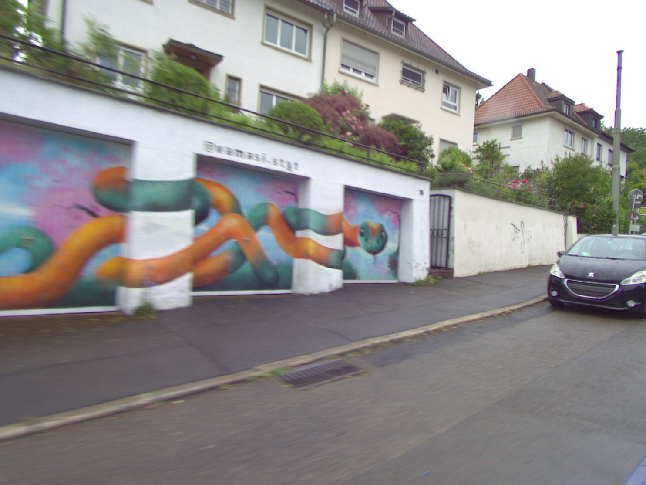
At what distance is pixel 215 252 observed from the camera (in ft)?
23.9

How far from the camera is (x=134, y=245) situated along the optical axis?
5980mm

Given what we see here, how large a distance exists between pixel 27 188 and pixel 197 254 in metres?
2.50

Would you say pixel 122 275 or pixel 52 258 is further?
pixel 122 275

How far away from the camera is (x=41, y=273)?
5614 millimetres

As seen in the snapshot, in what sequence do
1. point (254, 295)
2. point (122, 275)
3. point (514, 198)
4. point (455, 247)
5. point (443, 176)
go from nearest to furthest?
point (122, 275), point (254, 295), point (455, 247), point (443, 176), point (514, 198)

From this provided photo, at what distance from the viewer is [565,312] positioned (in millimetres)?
8123

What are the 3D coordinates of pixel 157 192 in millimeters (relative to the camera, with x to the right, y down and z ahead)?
(-2401, -693, 6212)

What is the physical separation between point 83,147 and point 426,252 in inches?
303

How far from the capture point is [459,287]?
32.3 ft

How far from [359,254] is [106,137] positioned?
18.1 ft

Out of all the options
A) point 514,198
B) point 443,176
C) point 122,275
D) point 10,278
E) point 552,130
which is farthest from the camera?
point 552,130

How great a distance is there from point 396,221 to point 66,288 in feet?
23.3

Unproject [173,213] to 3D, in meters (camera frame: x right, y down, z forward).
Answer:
(-2.21, -0.41, 6.35)

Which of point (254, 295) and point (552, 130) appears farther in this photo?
point (552, 130)

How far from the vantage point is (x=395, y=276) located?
10.5 meters

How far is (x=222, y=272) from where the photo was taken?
7.36 meters

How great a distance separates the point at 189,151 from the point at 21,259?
103 inches

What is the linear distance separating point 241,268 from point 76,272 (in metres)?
2.62

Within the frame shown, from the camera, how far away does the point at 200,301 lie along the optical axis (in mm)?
6767

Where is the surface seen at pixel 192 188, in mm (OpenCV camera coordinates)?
(-1992, -798, 6548)

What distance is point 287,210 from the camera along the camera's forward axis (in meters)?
8.23
